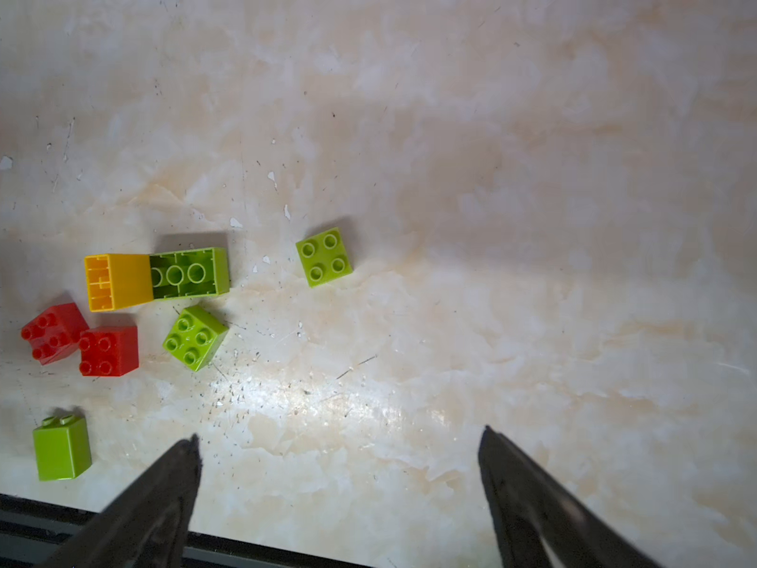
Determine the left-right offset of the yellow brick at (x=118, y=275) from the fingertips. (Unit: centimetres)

The lateral shift required before the jaws line up with the yellow brick at (x=118, y=275) is 13.7 centimetres left.

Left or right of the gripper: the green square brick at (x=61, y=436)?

Aligning the TCP with the green square brick at (x=61, y=436) requires a shift to the left.

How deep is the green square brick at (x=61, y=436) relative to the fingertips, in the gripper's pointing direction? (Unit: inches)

Along where the gripper points, the separation between its tips and the green square brick at (x=61, y=436) is 4.1 inches.

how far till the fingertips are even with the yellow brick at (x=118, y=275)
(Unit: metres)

The approach-axis offset between the TCP and the yellow brick at (x=118, y=275) is 0.110 metres.

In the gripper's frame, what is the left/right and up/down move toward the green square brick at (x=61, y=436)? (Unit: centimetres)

To center the green square brick at (x=61, y=436) on the tool axis, the gripper moves 21.8 centimetres left and 12.9 centimetres down.

